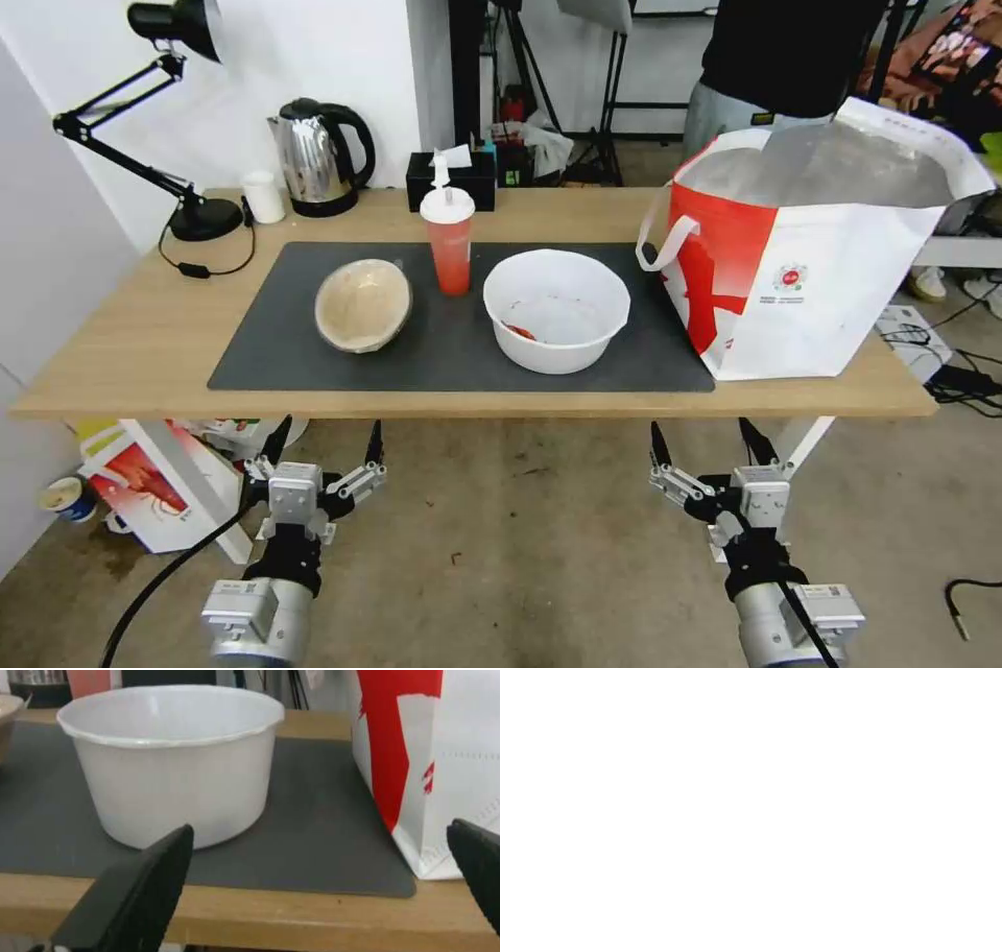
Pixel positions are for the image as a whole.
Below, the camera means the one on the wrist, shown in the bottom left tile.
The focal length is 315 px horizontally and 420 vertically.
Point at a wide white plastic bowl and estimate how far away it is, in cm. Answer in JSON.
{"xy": [170, 760], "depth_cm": 26.3}
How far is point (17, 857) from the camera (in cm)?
29.1
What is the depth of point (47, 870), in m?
0.28
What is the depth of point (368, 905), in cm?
26.5
